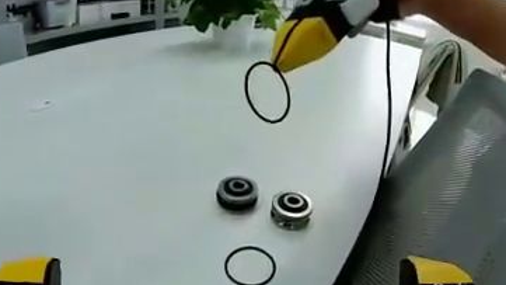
Input: I'm about to grab one of the wheels. How wide is it? Reply in plain English.
Output: Width-wise, one of the wheels comes in at 4 centimetres.
Input: Find the depth of the wheels. Reply in plain English.
Output: Looking through the camera, the wheels are about 30 centimetres away.
